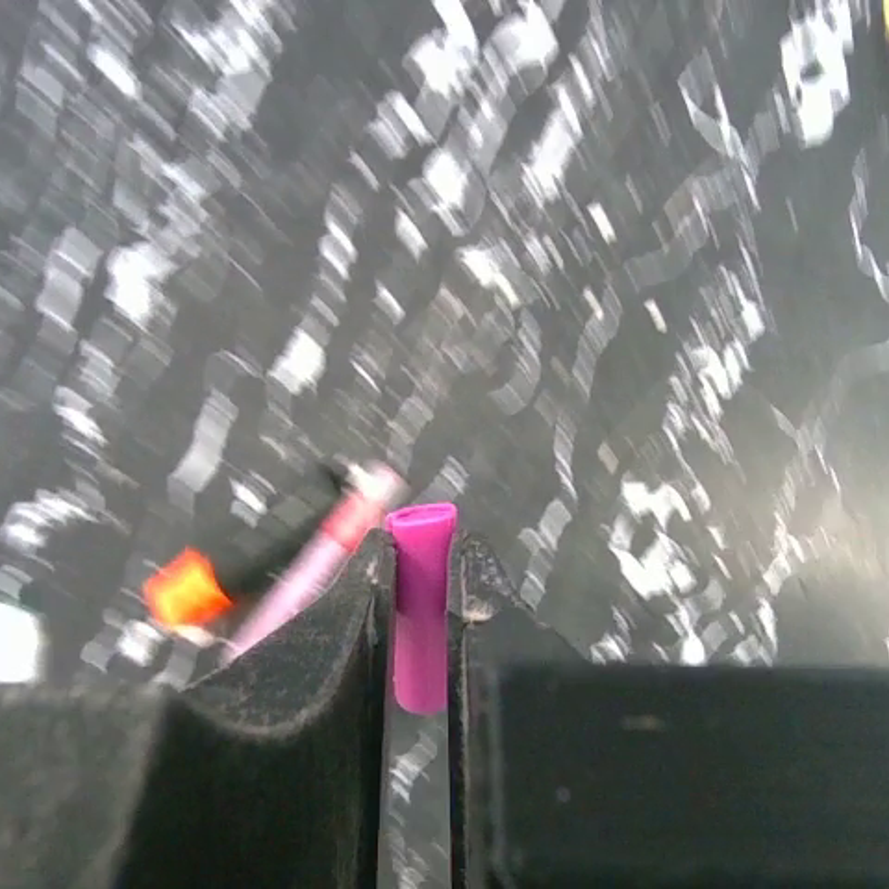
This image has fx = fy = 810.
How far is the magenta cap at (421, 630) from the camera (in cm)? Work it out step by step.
Actual size: about 3.7 cm
Opposite edges: (421, 506), (421, 713)
Apparent size = 713 - 506 = 207 px
Distance from the camera = focal length * actual size / apparent size = 810 * 3.7 / 207 = 14.5 cm
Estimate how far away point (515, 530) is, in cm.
32.8
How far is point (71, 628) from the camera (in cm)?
41.1
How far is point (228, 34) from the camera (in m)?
0.432
